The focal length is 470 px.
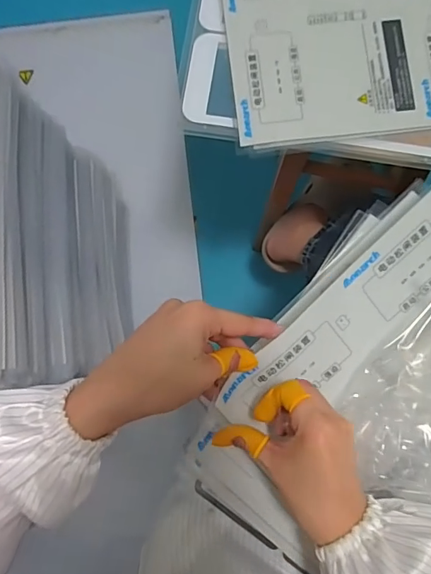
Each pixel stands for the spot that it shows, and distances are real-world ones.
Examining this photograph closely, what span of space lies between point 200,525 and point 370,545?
15.6 centimetres

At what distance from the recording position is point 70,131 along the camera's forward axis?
1359 mm

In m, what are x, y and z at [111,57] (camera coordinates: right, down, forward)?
(-0.264, -0.599, 1.280)

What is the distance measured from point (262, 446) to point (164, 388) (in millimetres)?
95

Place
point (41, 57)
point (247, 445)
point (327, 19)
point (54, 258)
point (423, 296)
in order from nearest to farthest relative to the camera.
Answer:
point (247, 445) < point (423, 296) < point (327, 19) < point (54, 258) < point (41, 57)

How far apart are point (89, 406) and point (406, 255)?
0.273m

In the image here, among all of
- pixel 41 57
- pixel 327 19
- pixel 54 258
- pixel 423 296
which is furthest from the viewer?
pixel 41 57

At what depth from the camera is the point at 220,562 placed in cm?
37.7

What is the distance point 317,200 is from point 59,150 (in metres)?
0.424

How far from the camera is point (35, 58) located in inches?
48.50

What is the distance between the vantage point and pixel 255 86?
47.6 centimetres

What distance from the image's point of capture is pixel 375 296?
38.3cm

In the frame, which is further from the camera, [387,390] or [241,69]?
[241,69]

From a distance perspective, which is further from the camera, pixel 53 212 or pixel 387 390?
pixel 53 212

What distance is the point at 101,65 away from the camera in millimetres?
1288

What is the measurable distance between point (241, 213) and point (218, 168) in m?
0.108

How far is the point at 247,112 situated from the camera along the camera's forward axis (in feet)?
1.550

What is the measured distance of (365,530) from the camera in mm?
311

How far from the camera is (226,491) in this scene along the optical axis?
409mm

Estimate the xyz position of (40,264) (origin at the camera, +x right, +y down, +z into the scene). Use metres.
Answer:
(-0.238, -0.029, 0.678)

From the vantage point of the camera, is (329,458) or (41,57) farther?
(41,57)

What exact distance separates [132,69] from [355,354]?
116.6 centimetres

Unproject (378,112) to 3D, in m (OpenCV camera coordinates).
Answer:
(0.165, -0.174, 0.457)
